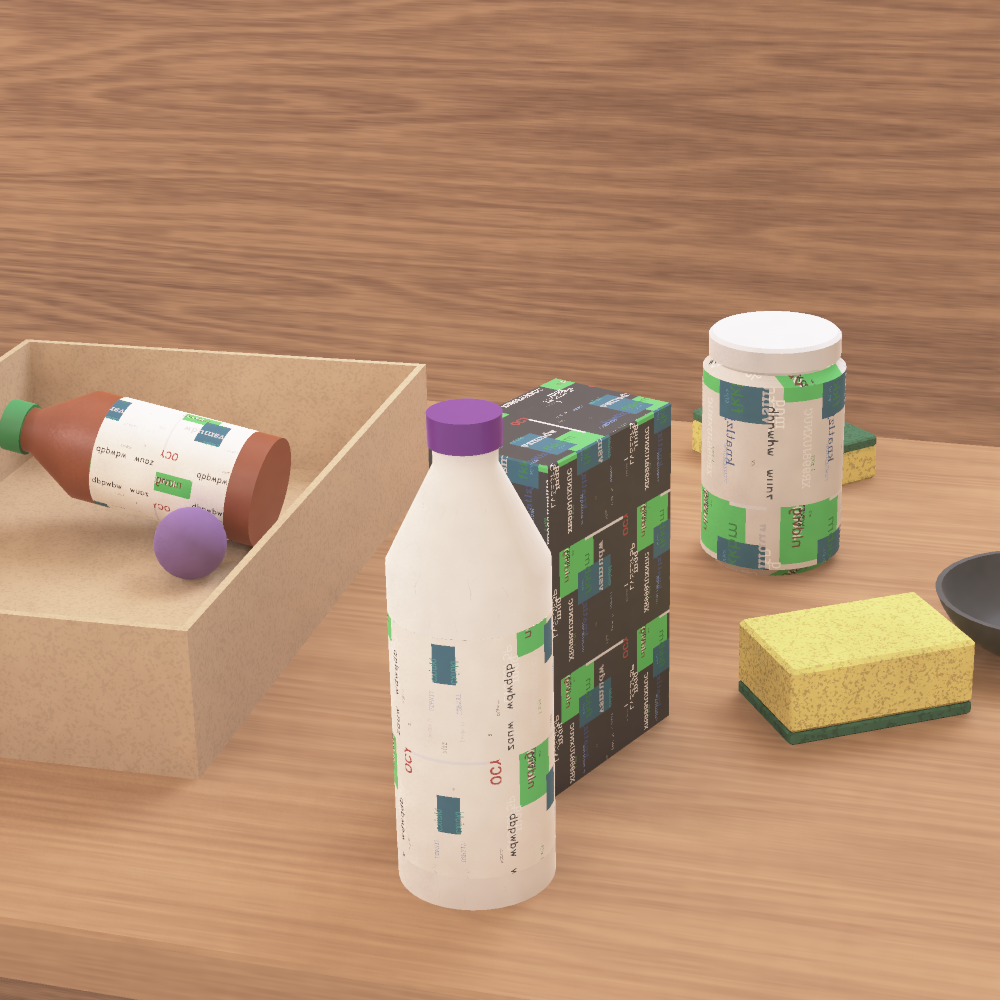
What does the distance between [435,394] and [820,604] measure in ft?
1.796

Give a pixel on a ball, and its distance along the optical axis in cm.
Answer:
(190,543), 120.5 cm

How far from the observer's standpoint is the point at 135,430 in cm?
124.8

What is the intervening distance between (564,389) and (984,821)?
0.269m

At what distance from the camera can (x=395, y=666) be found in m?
0.898

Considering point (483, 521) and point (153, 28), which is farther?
point (153, 28)

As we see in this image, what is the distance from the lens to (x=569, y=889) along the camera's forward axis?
36.69 inches

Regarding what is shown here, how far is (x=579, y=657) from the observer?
0.994m

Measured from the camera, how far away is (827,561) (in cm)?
124.0

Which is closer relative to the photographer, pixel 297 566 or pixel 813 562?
pixel 297 566

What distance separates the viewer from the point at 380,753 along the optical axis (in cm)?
104.5

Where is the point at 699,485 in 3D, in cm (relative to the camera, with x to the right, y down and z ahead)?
(12.0, -0.9, 135.0)

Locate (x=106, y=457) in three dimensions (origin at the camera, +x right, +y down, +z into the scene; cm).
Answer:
(-21.9, -2.4, 124.7)

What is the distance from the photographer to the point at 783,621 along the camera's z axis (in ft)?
3.540

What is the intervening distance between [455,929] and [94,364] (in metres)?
0.596

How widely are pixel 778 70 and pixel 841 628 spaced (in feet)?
1.843

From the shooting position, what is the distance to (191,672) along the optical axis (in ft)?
3.303

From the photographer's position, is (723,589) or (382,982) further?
(723,589)
